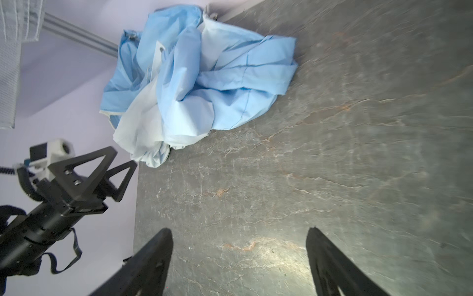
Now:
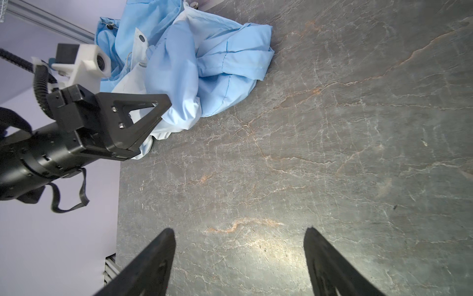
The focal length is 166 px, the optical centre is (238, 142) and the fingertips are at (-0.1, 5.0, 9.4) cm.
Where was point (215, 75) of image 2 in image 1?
[234, 89]
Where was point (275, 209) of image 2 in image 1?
[297, 232]
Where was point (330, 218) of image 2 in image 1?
[360, 249]
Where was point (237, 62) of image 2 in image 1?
[258, 76]
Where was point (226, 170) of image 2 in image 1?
[244, 185]
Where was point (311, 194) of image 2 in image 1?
[339, 219]
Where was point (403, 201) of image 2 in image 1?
[454, 240]
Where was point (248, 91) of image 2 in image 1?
[268, 106]
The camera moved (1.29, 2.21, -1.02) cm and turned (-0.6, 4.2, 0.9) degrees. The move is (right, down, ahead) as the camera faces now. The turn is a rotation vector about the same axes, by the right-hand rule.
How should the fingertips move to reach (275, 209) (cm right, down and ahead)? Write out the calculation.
Same point in image 1: (297, 232)
Lens distortion: small, but non-square pixels can throw off triangulation
Estimated depth ≈ 27.6 cm
Right of the camera ≈ 6.1 cm
Down from the camera ≈ 10.5 cm
From the fingertips = (right, down, depth) - fingertips = (6.1, 10.5, 27.6) - (-0.1, 5.0, 9.4) = (6.2, 5.5, 18.2) cm
Between the fingers? no
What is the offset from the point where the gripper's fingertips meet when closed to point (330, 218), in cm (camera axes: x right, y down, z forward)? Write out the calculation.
Same point in image 1: (360, 249)
Lens distortion: small, but non-square pixels can throw off triangulation
Estimated depth ≈ 23.3 cm
Right of the camera ≈ 12.9 cm
Down from the camera ≈ 10.0 cm
From the fingertips = (right, down, depth) - fingertips = (12.9, 10.0, 23.3) - (-0.1, 5.0, 9.4) = (13.0, 5.0, 13.9) cm
Between the fingers? no
